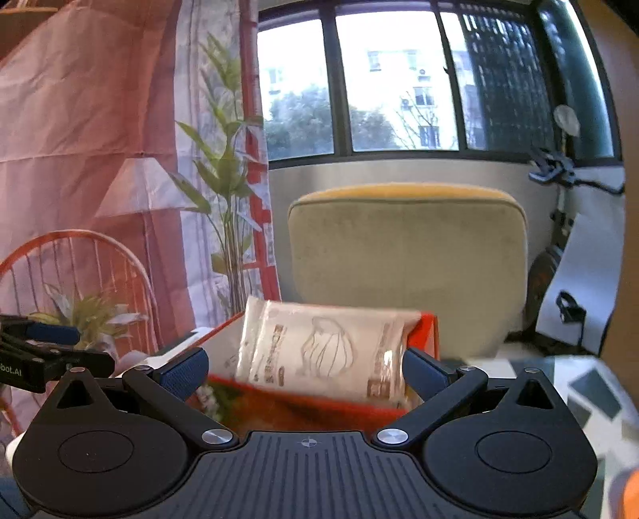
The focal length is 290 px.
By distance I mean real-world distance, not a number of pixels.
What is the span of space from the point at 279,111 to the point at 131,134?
1516 millimetres

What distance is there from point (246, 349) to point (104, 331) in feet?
1.025

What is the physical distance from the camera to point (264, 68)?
170.1cm

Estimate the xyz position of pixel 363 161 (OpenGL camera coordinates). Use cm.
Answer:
(32.9, 67.0, -158.2)

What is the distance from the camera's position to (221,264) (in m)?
0.815

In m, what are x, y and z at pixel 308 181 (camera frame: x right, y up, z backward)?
(0.022, 0.579, -1.701)

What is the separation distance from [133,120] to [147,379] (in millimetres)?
655

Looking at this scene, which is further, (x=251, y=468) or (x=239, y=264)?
(x=239, y=264)

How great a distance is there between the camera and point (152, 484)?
39 mm

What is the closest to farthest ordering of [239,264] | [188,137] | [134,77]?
[134,77]
[188,137]
[239,264]

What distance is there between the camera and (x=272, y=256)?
3.366 feet

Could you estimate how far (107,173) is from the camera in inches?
18.69

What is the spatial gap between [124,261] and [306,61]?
1827 millimetres

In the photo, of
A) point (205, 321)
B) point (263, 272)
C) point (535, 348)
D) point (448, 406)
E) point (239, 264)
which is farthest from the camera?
point (535, 348)

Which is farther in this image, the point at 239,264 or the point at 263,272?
the point at 263,272

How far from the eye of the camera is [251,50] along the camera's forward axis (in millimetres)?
806

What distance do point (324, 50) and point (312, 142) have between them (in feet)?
2.248

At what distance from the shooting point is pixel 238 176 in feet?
2.766

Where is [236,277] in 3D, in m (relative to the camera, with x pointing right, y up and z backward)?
(-0.204, 0.005, -0.869)

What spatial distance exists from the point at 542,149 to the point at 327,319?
1.507 meters

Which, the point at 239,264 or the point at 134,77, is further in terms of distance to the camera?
the point at 239,264

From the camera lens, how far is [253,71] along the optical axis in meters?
0.830

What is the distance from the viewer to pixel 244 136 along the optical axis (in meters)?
0.839
